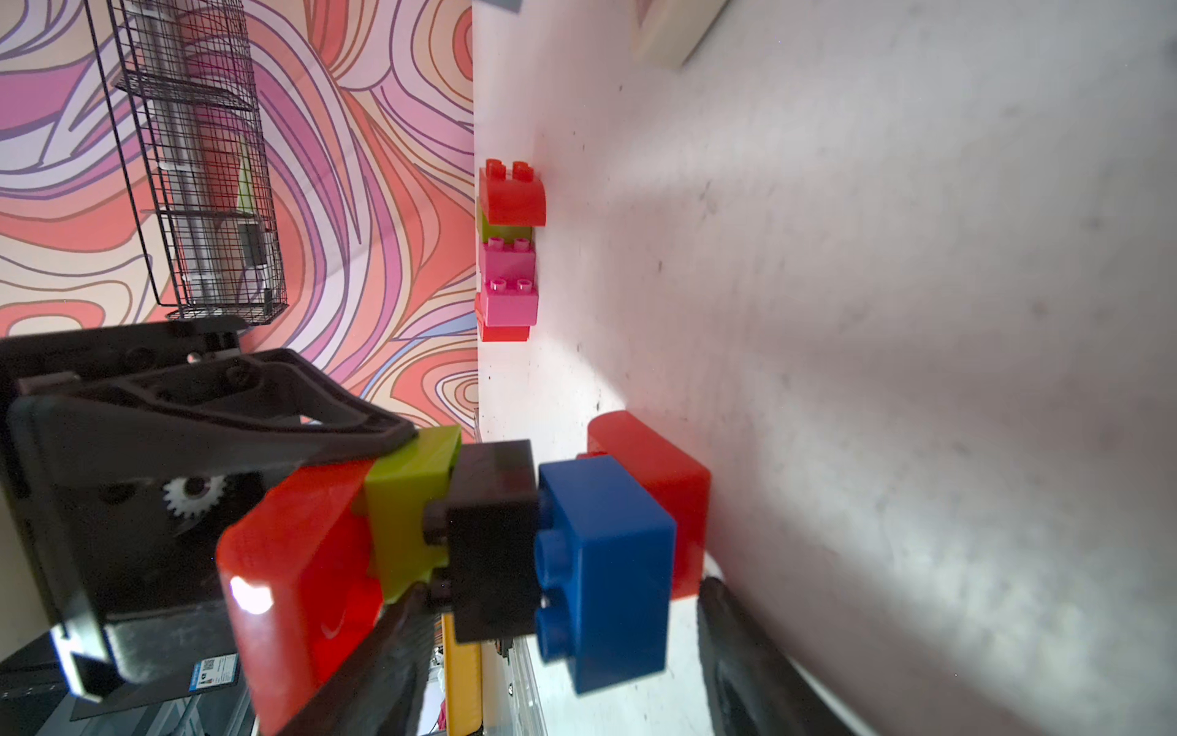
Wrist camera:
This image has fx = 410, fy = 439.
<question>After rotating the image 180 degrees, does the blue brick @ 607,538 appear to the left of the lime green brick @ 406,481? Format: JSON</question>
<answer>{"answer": "yes"}</answer>
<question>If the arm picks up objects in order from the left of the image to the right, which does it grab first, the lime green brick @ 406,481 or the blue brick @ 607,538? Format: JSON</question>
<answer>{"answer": "the lime green brick"}</answer>
